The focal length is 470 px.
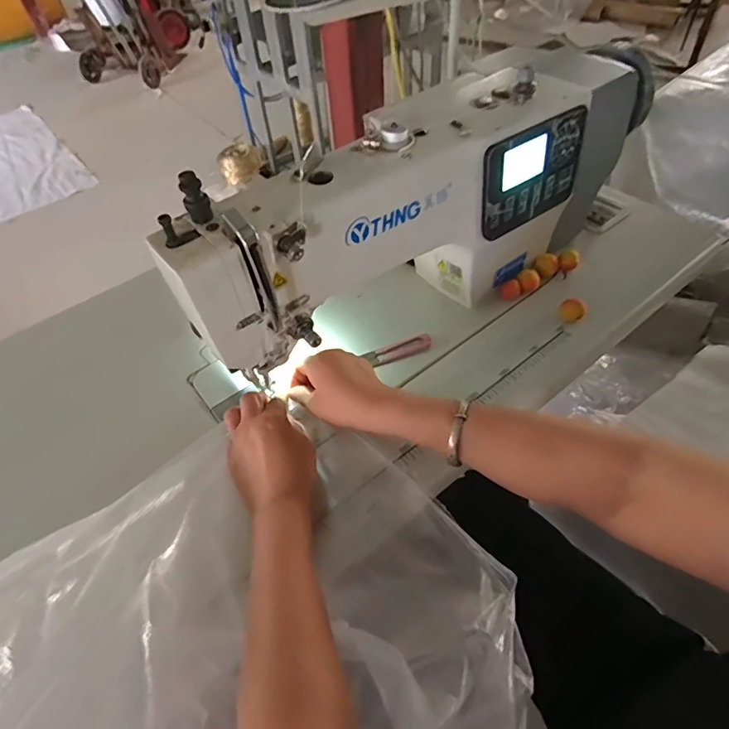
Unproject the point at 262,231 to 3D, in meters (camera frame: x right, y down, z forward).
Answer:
(-0.080, -0.103, 0.369)

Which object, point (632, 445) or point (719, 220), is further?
point (719, 220)

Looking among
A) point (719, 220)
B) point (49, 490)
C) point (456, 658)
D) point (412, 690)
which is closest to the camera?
point (412, 690)

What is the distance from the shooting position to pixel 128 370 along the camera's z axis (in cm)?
62.2

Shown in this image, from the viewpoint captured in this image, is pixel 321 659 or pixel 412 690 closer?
pixel 321 659

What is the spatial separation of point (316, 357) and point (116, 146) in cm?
236.9

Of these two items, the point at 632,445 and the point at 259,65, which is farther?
the point at 259,65

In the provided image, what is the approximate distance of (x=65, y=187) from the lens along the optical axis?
2131mm

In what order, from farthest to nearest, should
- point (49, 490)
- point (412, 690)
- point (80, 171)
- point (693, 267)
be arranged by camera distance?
point (80, 171) > point (693, 267) > point (49, 490) > point (412, 690)

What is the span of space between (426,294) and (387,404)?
0.763ft

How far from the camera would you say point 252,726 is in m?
0.269

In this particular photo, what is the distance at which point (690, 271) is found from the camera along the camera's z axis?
2.139 feet

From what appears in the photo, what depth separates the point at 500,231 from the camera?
516 millimetres

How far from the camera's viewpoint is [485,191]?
470mm

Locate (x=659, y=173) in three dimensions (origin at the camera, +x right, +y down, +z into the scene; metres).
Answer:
(0.885, -0.572, 1.421)

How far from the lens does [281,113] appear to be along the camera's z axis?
1851mm

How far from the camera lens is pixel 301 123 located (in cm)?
185.6

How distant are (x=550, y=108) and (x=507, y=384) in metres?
0.283

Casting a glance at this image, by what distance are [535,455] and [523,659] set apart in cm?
18.5

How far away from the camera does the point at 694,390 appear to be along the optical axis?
0.863 metres

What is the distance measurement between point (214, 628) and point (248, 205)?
34.1 centimetres

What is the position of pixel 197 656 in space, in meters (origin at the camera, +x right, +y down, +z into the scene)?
(-0.123, 0.215, 0.350)

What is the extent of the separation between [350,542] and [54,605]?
225 millimetres
